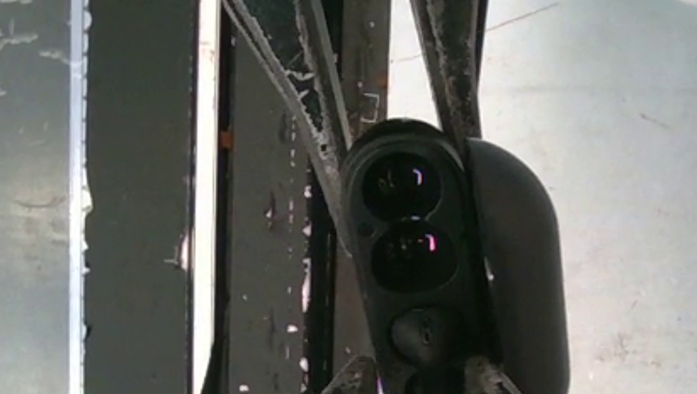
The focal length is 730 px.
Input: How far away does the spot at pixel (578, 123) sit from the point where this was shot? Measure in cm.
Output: Somewhere near 30.9 cm.
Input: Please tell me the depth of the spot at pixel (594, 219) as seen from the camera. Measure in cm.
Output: I'd say 30.5 cm.
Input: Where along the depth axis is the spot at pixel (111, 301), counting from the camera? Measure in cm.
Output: Around 37.2 cm.
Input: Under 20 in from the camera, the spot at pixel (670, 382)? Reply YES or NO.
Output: YES
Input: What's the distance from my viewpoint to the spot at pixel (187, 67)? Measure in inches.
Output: It's 14.3 in away.
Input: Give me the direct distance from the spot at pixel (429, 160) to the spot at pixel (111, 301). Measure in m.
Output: Around 0.277 m.
